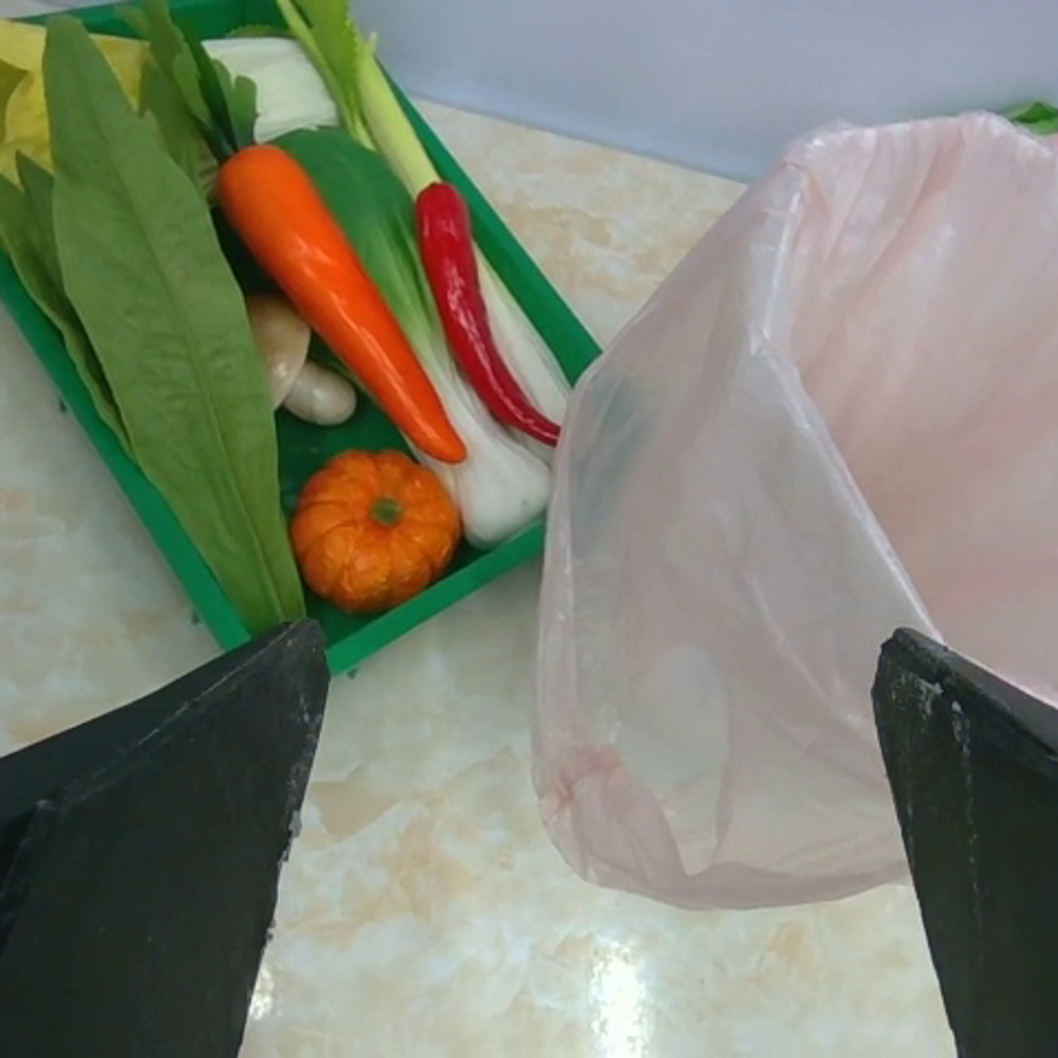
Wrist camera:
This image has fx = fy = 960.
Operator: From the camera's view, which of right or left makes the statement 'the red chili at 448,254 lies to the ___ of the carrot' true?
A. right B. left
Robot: A. right
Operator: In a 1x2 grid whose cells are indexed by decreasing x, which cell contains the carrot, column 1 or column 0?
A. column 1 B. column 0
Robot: A. column 1
